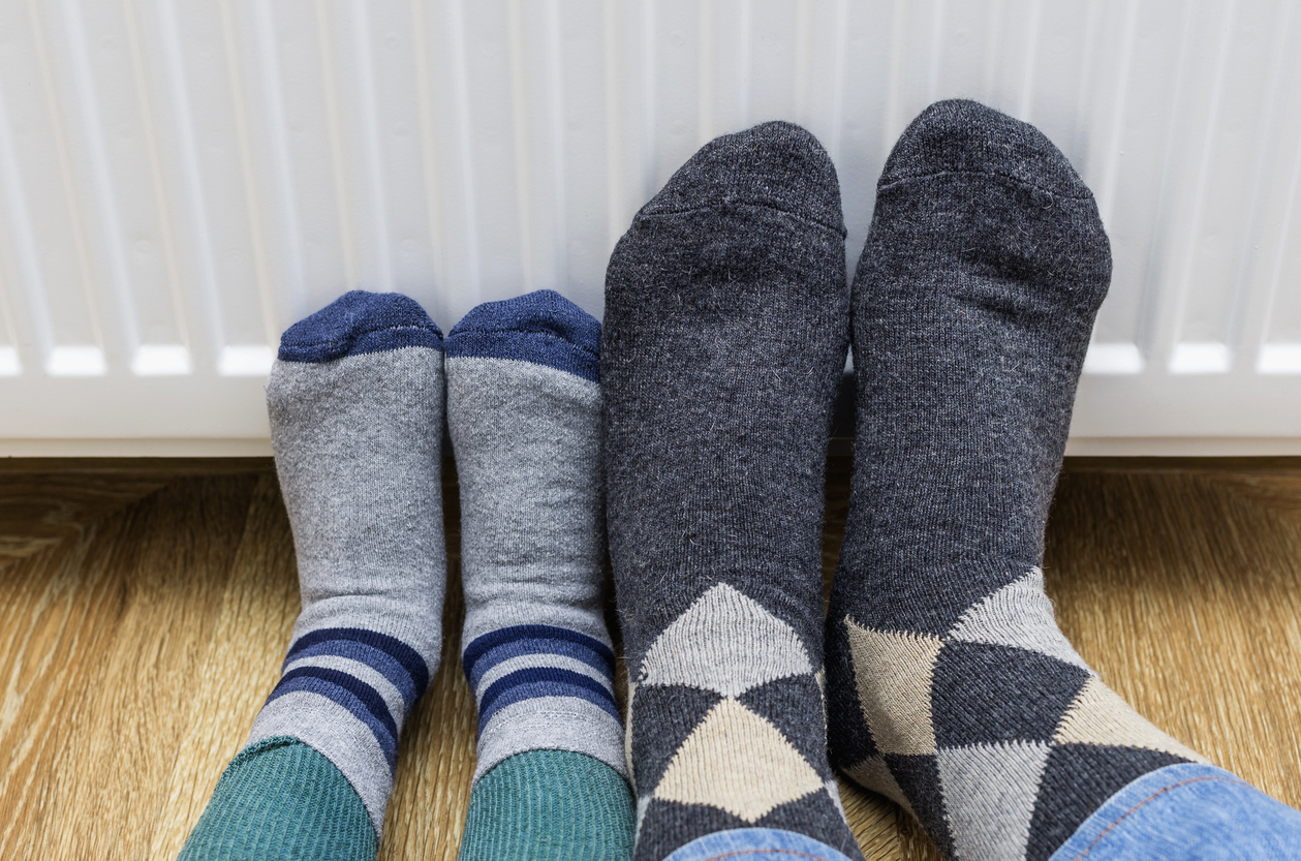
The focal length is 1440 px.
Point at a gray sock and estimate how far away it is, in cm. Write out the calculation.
Pixel: (358, 529)
Edges: (366, 296), (377, 834)
Span in pixels = √((377 - 366)² + (834 - 296)²) = 538 px
Real span ≈ 21.5 cm
Distance from the camera = focal length · real span / span in pixels = 1440 · 21.5 / 538 = 57.5 cm
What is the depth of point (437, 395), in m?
0.584
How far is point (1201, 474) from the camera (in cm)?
66.4
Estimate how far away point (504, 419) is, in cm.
57.6
